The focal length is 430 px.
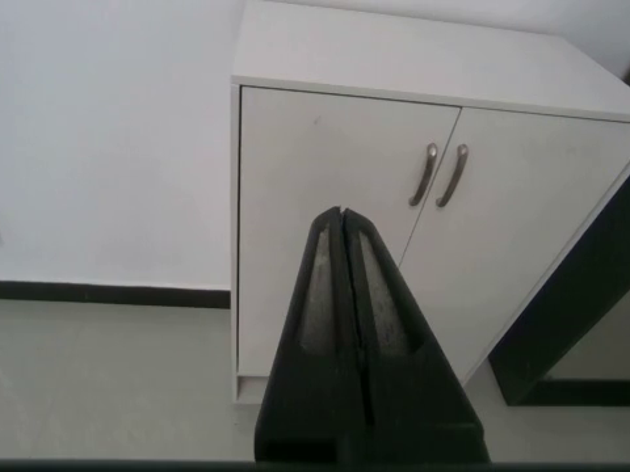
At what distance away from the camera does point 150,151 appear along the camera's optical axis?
911 mm

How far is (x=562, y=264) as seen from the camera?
1.00 meters

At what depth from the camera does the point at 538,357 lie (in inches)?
42.41

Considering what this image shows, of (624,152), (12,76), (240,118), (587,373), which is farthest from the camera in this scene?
(587,373)

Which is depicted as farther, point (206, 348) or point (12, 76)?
point (206, 348)

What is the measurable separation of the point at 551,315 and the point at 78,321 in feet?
4.08

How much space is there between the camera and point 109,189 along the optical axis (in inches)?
38.27

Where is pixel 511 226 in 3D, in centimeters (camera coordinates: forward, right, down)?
(70.4, 31.8, -1.6)

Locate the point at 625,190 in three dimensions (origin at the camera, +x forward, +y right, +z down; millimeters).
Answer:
(850, 608, -89)

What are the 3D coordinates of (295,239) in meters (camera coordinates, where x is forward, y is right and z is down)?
(0.676, -0.031, 0.005)

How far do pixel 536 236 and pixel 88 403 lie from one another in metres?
1.07

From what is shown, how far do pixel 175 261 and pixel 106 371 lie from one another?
0.34 meters

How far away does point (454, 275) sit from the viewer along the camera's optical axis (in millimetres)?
783

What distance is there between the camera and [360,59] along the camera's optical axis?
575 millimetres

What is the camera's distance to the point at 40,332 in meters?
1.15

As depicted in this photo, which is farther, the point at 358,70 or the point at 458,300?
the point at 458,300

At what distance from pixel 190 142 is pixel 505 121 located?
61.3 cm

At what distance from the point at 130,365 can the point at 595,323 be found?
3.677ft

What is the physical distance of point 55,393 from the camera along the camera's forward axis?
105.3 centimetres

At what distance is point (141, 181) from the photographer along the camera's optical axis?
963 mm

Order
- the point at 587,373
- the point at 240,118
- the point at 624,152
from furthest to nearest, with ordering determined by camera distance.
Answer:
the point at 587,373
the point at 624,152
the point at 240,118

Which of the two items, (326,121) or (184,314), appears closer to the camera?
(326,121)

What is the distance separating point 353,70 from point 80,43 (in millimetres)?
530
